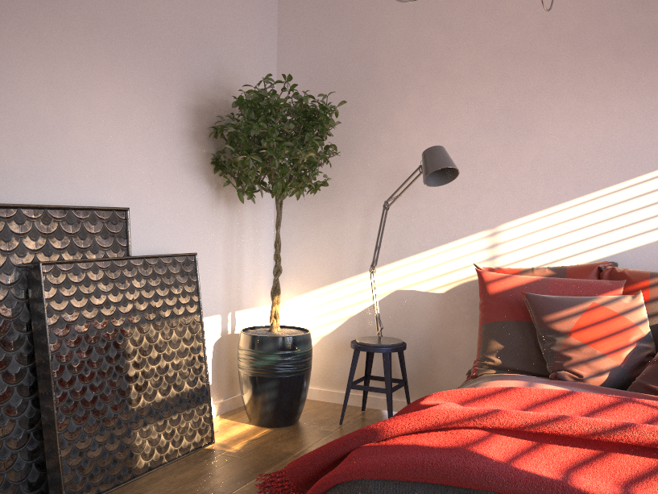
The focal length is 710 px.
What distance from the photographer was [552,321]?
128 inches

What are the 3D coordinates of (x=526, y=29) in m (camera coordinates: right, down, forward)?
(1.13, -1.24, 4.07)

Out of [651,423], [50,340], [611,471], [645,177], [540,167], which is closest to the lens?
[611,471]

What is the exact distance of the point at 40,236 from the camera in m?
3.02

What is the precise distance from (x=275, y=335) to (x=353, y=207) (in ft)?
3.31

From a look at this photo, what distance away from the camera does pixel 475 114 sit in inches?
166

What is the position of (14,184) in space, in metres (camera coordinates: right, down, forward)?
(-1.29, -0.26, 3.00)

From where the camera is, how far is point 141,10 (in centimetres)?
364

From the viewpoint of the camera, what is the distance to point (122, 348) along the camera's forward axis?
3285mm

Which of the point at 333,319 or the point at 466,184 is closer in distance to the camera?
the point at 466,184

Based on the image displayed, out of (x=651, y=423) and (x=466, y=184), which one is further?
(x=466, y=184)

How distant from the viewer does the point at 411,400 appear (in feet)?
14.6

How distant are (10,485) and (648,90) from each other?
11.8 feet

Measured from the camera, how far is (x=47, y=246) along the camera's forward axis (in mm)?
3049

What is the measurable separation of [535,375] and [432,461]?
143cm

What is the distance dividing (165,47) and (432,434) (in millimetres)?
2534

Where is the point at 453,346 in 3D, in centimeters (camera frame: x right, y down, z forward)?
(76, 61, 431)

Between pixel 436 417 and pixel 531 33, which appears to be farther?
pixel 531 33

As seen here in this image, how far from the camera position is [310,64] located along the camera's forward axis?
15.4ft

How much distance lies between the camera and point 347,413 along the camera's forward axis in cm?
444

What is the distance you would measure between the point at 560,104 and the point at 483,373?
5.37ft

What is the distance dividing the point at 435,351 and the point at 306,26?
225 centimetres

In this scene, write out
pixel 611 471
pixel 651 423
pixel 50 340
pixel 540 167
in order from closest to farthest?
1. pixel 611 471
2. pixel 651 423
3. pixel 50 340
4. pixel 540 167
